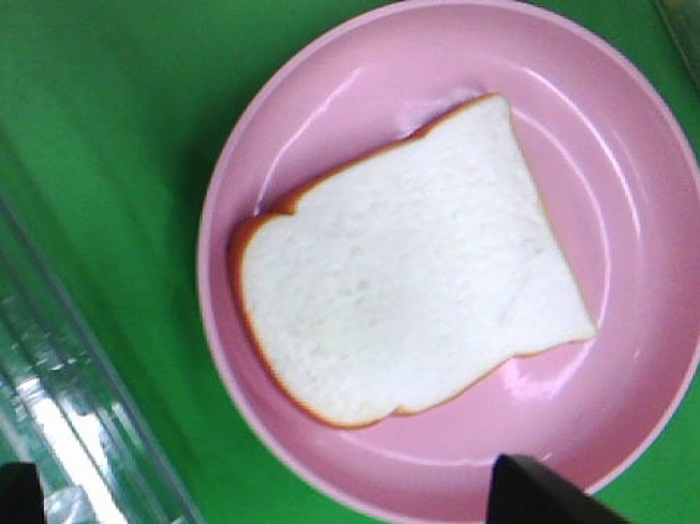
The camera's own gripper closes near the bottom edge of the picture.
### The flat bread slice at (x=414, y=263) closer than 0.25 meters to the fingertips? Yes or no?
Yes

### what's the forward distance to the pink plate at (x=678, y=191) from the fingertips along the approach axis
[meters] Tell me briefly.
Approximately 0.194 meters.

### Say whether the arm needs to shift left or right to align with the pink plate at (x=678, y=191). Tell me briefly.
It's right for the pink plate at (x=678, y=191).

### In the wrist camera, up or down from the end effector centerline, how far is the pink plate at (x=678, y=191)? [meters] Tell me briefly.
Jog 0.016 meters up.

